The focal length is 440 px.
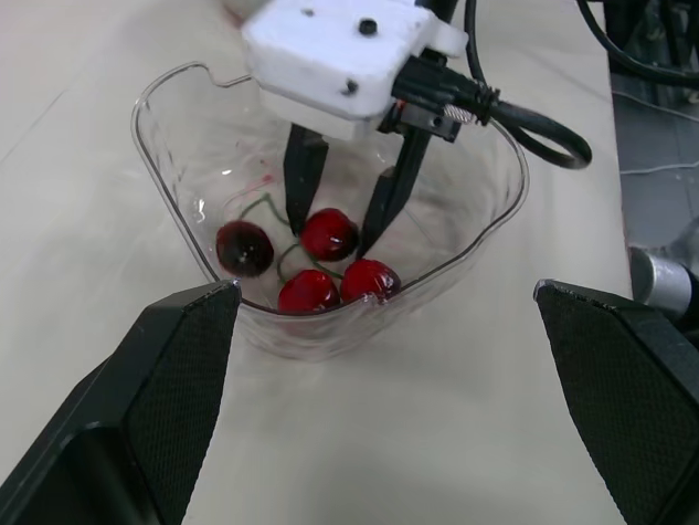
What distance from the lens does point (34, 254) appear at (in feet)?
0.784

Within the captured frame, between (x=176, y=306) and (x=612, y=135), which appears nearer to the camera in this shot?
(x=176, y=306)

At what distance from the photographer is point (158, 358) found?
0.063m

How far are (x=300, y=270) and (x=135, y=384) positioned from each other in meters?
0.185

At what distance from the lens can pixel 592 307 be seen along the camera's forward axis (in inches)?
3.15

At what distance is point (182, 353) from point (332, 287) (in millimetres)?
159

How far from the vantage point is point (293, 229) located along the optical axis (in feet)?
0.807

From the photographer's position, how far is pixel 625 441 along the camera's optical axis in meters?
0.070

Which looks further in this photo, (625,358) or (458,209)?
(458,209)

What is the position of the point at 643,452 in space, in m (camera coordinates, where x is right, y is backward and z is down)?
(0.045, -0.066, 0.029)

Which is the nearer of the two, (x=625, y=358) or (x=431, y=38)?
(x=625, y=358)

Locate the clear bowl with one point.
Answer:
(171,140)

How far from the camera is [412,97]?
140 millimetres

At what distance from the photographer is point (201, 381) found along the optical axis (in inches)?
3.04

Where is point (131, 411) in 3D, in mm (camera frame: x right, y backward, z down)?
(-28, -57, 20)

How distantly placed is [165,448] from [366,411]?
15.6 cm

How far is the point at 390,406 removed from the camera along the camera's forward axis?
0.211 metres

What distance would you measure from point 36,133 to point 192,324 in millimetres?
293
